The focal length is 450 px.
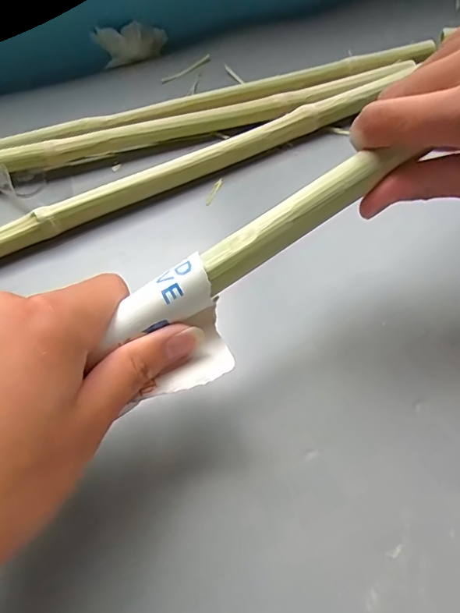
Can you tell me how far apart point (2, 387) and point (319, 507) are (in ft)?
0.508

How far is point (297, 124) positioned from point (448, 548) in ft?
0.986

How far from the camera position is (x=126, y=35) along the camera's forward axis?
17.31 inches

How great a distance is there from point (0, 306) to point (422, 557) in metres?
0.205

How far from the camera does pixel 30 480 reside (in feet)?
0.475

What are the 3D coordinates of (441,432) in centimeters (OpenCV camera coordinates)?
(10.9, 6.5, 23.3)

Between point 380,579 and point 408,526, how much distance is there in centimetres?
2.7

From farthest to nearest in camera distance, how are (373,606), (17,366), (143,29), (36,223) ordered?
(143,29), (36,223), (373,606), (17,366)

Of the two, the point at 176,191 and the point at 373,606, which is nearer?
the point at 373,606

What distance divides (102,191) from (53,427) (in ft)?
0.707

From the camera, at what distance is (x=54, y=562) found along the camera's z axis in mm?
205

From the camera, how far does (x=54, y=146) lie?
0.352m

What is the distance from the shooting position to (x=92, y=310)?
177 mm

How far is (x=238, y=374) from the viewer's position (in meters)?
0.262

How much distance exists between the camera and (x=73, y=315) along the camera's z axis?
0.553ft

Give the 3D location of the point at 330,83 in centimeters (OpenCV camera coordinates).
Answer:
(8.6, -18.9, 38.4)

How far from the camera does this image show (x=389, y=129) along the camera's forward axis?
7.67 inches

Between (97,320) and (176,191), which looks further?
(176,191)

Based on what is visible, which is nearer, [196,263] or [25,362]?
[25,362]

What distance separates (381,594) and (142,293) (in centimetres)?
16.5

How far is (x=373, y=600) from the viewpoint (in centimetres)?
19.4

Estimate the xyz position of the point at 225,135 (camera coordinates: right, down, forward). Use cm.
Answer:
(-0.4, -14.5, 38.4)

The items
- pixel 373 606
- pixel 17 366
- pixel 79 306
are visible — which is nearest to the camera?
pixel 17 366
